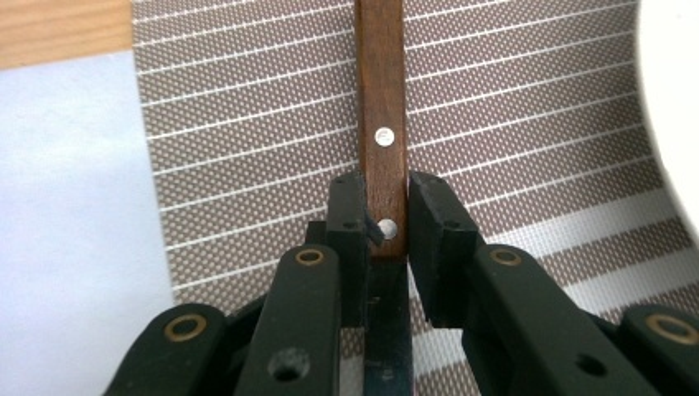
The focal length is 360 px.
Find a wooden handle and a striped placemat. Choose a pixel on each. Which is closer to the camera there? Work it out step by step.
Wooden handle: at (379, 169), depth ≈ 9.9 cm
Striped placemat: at (525, 121), depth ≈ 13.3 cm
Comparison: 9.9 < 13.3
Closer: wooden handle
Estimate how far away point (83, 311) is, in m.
0.109
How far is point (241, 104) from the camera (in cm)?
12.8
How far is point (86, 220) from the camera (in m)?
0.115
